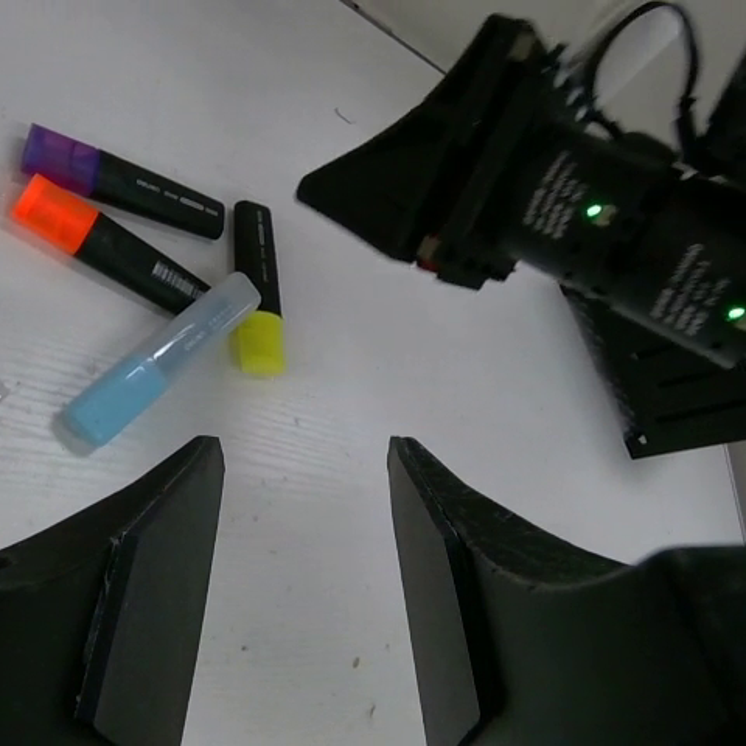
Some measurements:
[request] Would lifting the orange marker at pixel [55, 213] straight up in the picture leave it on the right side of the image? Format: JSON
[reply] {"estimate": "no"}
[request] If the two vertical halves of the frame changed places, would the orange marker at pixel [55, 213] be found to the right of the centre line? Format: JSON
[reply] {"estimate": "yes"}
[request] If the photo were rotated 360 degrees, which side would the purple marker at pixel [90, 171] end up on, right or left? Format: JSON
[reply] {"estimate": "left"}
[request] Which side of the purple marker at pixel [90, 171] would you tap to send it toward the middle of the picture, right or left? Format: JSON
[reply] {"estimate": "left"}
